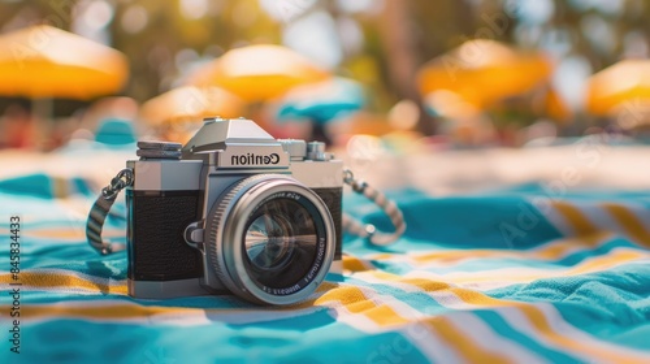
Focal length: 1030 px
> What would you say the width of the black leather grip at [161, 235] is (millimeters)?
40
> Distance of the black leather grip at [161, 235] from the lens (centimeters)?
58.0
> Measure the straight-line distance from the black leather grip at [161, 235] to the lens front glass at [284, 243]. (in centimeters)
6.9
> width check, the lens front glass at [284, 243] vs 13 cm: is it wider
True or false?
False.
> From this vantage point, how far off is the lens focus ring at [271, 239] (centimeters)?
57.5
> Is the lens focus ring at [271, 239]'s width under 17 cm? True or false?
True.
